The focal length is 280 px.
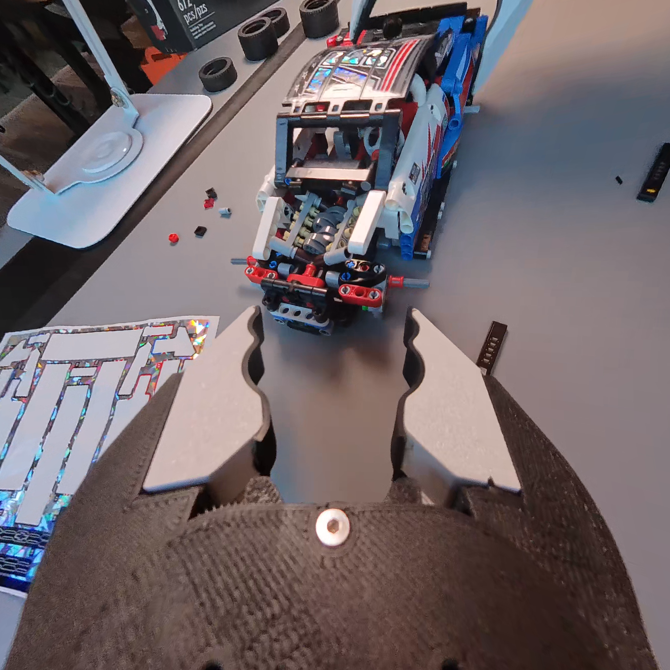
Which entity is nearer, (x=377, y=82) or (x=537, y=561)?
(x=537, y=561)

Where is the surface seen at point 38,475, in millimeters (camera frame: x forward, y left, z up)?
(178, 188, -89)

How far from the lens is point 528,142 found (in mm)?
205

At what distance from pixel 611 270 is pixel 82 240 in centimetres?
41.0

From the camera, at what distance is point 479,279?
6.71 inches

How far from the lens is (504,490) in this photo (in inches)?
2.37

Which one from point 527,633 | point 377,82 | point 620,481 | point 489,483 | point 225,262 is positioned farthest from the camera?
point 225,262

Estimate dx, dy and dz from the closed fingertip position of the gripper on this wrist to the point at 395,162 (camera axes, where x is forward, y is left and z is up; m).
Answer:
(0.002, -0.033, 0.080)

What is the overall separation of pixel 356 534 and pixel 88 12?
2265 mm

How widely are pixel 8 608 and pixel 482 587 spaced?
250mm

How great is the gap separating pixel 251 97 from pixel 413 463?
398mm

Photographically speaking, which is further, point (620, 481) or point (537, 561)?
point (620, 481)

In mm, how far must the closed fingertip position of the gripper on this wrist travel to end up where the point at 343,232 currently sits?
43

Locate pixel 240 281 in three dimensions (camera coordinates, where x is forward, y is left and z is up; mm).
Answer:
(209, 70, 40)

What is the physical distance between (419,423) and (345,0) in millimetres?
525

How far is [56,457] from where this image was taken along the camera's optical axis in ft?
0.593

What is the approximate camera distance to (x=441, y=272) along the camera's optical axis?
0.584ft

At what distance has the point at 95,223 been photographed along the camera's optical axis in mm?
271

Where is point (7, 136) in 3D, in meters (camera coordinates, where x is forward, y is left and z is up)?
(2.168, 2.523, 1.527)

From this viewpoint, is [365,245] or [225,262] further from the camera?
[225,262]

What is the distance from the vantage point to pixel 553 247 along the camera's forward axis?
0.168 m

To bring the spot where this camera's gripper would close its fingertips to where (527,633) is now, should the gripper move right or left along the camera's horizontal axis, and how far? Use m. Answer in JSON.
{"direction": "right", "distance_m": 0.027}

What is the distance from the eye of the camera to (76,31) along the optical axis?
1.425 metres

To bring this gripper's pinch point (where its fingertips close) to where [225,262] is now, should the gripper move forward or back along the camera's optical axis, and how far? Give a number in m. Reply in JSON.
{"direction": "forward", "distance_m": 0.067}

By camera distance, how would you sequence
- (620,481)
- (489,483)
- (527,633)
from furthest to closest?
(620,481) → (489,483) → (527,633)

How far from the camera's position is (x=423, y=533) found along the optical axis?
4.9 centimetres

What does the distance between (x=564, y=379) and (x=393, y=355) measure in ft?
0.275
